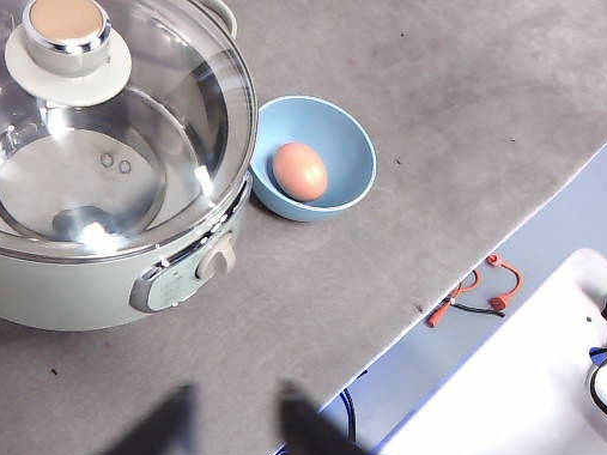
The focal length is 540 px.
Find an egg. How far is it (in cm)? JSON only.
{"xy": [301, 173], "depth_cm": 47.2}
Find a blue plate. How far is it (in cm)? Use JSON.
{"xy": [308, 120], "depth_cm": 50.1}
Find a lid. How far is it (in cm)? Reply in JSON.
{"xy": [26, 174], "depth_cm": 41.8}
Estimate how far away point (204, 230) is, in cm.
34.2
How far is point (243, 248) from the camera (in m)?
0.477
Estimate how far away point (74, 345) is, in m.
0.415
